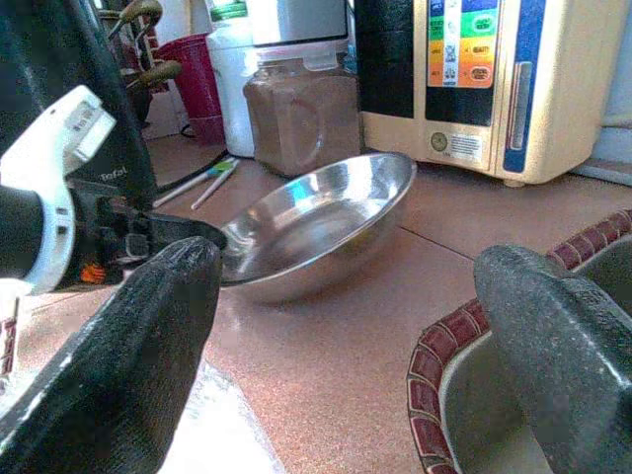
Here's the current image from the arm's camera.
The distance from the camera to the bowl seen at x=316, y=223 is 308mm.
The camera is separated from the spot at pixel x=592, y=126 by 347mm.
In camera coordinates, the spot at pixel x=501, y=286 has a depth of 87mm.
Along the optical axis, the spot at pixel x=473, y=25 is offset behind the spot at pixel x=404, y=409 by 145mm.
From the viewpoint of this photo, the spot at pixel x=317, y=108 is 422mm away.
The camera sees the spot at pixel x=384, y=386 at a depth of 189mm.
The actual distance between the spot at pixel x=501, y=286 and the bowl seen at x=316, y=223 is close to 226mm.
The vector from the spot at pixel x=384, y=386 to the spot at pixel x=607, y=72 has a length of 337mm.
